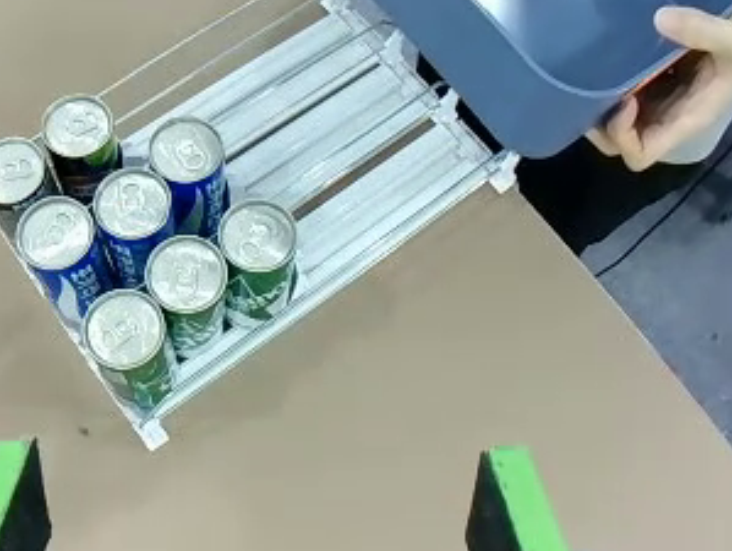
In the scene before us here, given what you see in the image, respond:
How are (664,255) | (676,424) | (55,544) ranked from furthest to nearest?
1. (664,255)
2. (676,424)
3. (55,544)

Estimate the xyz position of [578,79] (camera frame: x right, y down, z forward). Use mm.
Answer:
(139, -124, 549)

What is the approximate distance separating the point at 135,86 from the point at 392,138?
0.754 ft

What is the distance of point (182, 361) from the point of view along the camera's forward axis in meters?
0.66

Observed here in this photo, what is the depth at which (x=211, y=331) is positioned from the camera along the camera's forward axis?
24.53 inches

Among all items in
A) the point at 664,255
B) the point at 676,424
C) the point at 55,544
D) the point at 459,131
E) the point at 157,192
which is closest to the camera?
the point at 157,192

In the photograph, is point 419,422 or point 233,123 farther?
point 233,123

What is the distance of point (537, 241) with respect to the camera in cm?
74.5

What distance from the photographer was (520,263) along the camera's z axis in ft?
2.41

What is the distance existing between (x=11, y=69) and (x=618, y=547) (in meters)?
0.66

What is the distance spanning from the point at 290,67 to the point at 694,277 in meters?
1.28

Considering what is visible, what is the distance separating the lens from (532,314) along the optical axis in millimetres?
722

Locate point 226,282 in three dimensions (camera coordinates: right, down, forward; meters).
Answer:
(-0.088, 0.005, 0.551)

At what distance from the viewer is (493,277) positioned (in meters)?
0.73

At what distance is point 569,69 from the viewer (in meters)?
0.55

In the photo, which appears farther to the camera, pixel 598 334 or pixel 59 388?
pixel 598 334

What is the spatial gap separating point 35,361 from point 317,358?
0.22 metres

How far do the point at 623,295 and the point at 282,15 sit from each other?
115.7 cm

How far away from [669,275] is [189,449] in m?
1.36

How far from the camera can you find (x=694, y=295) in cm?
176.5

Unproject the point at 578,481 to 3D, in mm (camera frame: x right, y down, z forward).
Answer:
(172, 163, 680)

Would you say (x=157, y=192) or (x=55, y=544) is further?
(x=55, y=544)

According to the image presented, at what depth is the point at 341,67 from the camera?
2.531 ft
